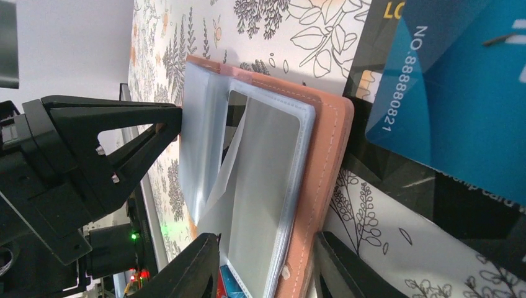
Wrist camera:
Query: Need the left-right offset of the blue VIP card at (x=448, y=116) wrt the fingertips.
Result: Roughly 41 millimeters right for the blue VIP card at (x=448, y=116).
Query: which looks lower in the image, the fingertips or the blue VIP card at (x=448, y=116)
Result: In the image, the fingertips appear lower than the blue VIP card at (x=448, y=116).
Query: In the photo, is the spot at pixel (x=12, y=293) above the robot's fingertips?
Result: No.
